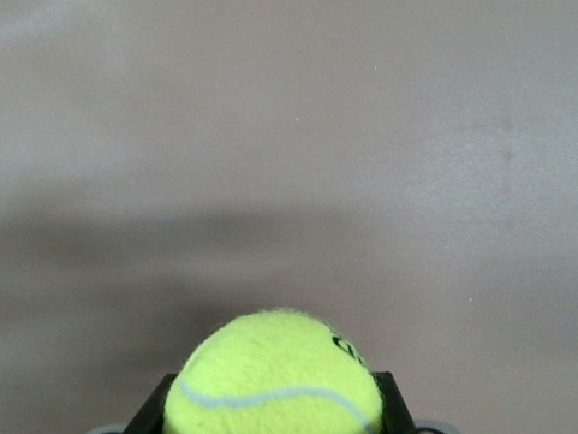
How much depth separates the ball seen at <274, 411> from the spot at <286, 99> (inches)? Just about 8.6 inches.
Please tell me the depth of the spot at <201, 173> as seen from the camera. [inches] I'd estimate 13.4 inches.
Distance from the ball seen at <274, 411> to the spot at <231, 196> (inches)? Estimated: 9.4 inches.
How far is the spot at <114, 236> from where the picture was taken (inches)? The camera is 13.9 inches from the spot at <114, 236>.
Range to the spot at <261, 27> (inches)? It's about 13.0 inches away.
